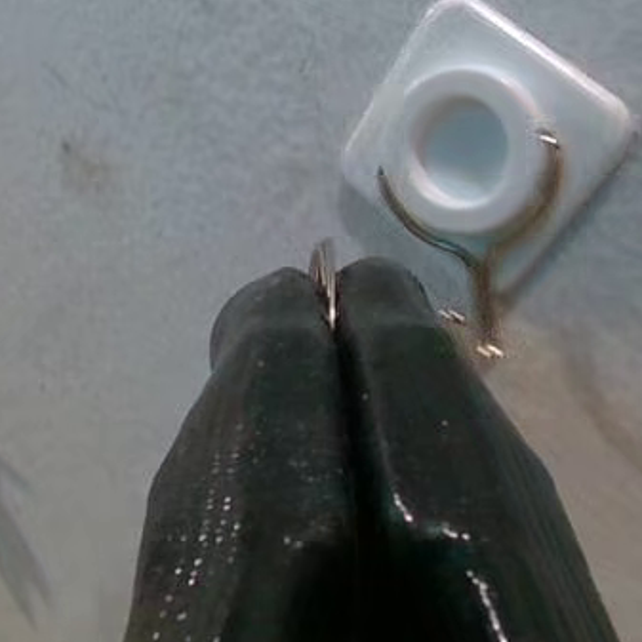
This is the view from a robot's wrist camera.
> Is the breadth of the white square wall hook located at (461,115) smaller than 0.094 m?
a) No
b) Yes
b
